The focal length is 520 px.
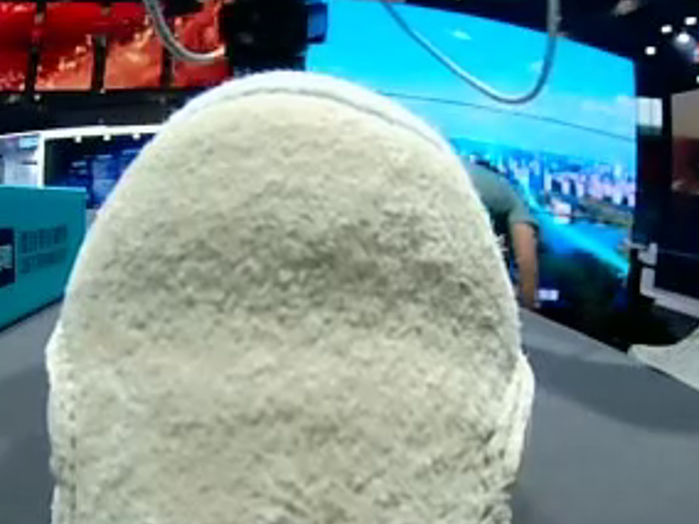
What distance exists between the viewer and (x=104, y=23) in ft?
15.10

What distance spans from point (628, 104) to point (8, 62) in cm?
550.7

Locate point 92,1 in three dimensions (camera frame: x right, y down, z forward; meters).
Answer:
(-2.586, -2.873, 4.521)

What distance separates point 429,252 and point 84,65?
5.66 meters

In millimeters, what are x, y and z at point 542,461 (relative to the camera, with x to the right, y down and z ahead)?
(96, 93, 228)

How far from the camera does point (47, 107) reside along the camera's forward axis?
178.77 inches

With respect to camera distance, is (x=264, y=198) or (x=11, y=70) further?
(x=11, y=70)

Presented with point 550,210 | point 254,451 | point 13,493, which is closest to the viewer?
point 254,451

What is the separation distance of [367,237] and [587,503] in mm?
190

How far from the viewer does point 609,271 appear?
2.66 meters

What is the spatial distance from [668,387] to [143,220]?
0.42 m

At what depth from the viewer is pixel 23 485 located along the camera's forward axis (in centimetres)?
16.9

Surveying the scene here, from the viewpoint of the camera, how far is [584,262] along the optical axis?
8.623 ft

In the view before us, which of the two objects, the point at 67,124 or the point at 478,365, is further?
the point at 67,124

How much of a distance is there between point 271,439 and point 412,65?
2539 mm

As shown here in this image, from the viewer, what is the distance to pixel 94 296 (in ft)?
0.19

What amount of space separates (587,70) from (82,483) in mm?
2951

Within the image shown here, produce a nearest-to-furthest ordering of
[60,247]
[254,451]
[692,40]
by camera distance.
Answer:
[254,451], [60,247], [692,40]

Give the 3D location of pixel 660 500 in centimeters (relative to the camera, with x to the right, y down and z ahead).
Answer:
(14.3, 10.0, 18.6)

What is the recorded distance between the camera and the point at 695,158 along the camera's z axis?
419.1 centimetres

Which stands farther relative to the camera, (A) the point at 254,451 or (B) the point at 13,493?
(B) the point at 13,493

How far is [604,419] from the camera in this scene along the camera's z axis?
0.943 feet

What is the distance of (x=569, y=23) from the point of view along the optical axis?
176.85 inches
